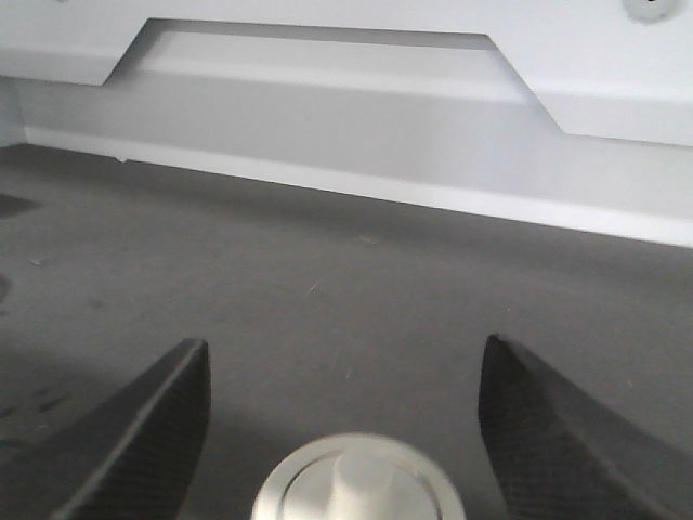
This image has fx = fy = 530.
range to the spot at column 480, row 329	48.5 cm
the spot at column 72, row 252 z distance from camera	59.7 cm
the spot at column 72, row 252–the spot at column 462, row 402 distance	45.0 cm
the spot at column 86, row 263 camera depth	57.6 cm
